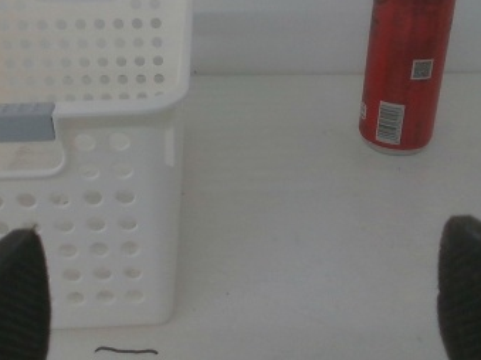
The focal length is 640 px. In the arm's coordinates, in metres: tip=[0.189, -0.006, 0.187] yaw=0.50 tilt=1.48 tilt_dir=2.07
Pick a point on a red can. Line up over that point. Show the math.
Red can: at (407, 51)
Where the gripper would land: below the image
Offset right in the image ≈ 0.126 m
Offset up in the image ≈ 0.316 m
Image right, in the arm's axes = (cos(yaw), sin(yaw)) = (cos(0.50), sin(0.50)) = (0.878, 0.479)
Image up, in the arm's axes = (-sin(yaw), cos(yaw)) = (-0.479, 0.878)
Move = offset right * image right + offset up * image up = 0.126 * (0.878, 0.479) + 0.316 * (-0.479, 0.878) = (-0.041, 0.338) m
Goal = tip + move = (0.189, -0.006) + (-0.041, 0.338) = (0.148, 0.332) m
Distance to move = sqrt((-0.041)^2 + 0.338^2) = 0.340 m
Already lined up (within 0.02 m)? 0.340 >= 0.02, so no
